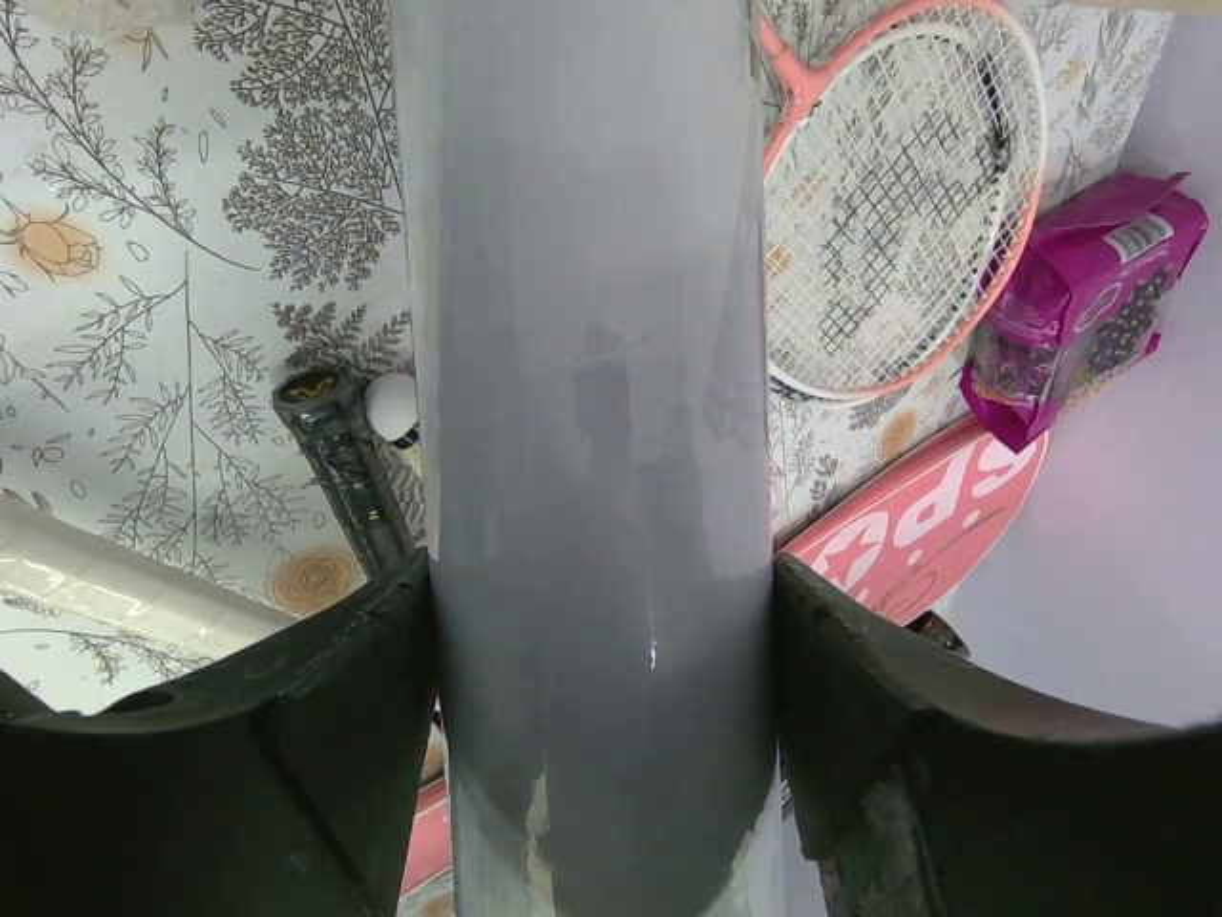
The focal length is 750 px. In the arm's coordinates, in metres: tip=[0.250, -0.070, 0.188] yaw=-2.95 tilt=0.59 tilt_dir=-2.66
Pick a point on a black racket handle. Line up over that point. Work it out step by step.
Black racket handle: at (319, 405)
Going straight down, the gripper lands at: (604, 562)
Gap right in the image ≈ -0.025 m
Gap up in the image ≈ -0.045 m (measured parallel to the ground, though from here the point appears above the landing spot)
Image right, in the arm's axes = (cos(yaw), sin(yaw)) = (cos(-2.95), sin(-2.95)) = (-0.982, -0.190)
Image up, in the arm's axes = (-sin(yaw), cos(yaw)) = (0.190, -0.982)
Move = gap right · image right + gap up · image up = -0.025 · (-0.982, -0.190) + (-0.045) · (0.190, -0.982) = (0.016, 0.049) m
New position = tip + move = (0.250, -0.070) + (0.016, 0.049) = (0.266, -0.021) m
Length of the move = √(0.016² + 0.049²) = 0.052 m
Lined up to begin with (within 0.02 m)? 0.052 ≥ 0.02, so no
